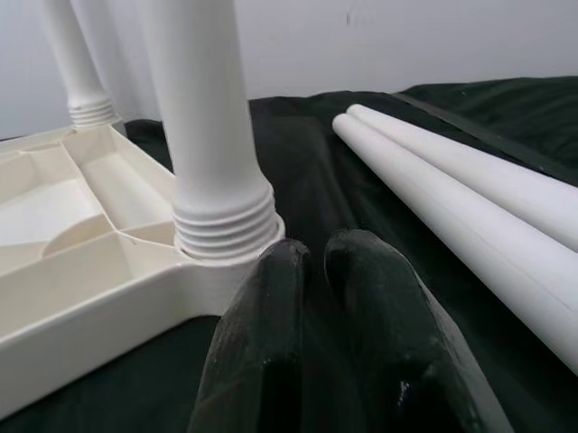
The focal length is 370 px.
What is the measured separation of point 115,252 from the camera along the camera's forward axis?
177mm

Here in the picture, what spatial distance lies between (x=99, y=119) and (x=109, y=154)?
48 mm

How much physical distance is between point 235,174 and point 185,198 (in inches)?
0.86

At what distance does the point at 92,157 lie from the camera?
34.4 cm

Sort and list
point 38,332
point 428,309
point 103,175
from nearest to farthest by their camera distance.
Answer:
point 428,309
point 38,332
point 103,175

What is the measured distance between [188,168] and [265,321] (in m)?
0.09

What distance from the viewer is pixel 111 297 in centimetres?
13.2

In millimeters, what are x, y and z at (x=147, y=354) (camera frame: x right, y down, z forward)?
(-58, 58, 148)

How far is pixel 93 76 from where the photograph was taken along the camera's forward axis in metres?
0.38

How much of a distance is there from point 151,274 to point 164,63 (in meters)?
0.07

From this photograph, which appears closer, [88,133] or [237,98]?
[237,98]

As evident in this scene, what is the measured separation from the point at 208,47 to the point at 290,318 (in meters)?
0.09

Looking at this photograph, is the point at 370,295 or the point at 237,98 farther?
the point at 237,98

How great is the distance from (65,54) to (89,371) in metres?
0.34

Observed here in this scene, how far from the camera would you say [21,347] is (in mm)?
119

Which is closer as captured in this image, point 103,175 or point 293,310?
point 293,310

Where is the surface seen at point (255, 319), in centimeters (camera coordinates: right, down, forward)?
(-0.6, 1.8, 6.3)

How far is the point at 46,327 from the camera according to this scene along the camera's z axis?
12.2cm

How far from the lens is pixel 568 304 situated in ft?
0.37

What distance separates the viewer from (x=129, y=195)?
0.928ft

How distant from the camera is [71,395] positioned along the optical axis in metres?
0.13

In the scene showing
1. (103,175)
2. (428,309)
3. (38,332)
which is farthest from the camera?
(103,175)

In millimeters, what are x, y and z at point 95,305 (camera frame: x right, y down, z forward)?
(-69, 33, 130)
